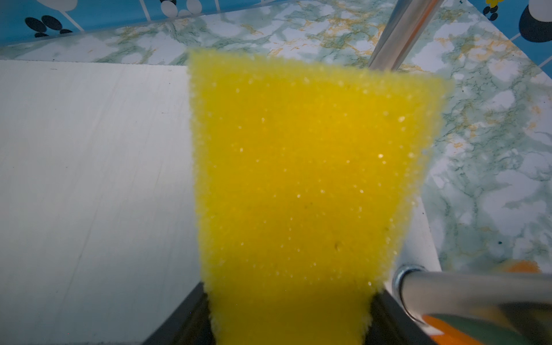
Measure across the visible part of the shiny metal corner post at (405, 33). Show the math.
True span ≈ 2.3 cm
Opposite edges: (388, 22), (416, 40)
Span in the image = √((416 - 388)² + (40 - 22)²) = 33 px
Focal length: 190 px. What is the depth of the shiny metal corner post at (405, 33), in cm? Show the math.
Depth = focal length · true span / span in the image = 190 · 2.3 / 33 = 13.2 cm
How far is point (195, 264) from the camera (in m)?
0.123
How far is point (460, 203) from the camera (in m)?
0.214
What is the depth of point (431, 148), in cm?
24.1
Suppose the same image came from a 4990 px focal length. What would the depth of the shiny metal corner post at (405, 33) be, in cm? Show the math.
Depth = focal length · true span / span in the image = 4990 · 2.3 / 33 = 347.8 cm
